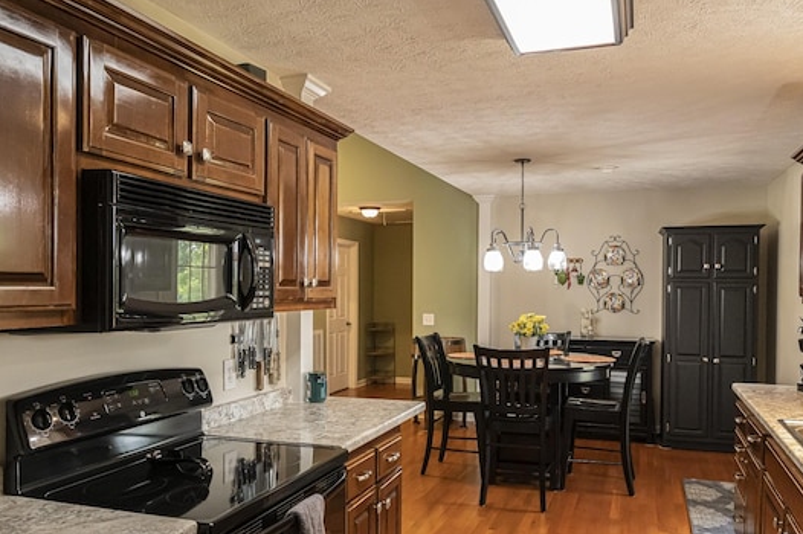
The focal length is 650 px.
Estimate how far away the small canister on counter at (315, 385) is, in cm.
295.7
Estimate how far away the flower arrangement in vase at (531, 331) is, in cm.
485.9
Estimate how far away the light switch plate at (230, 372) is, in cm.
261.9
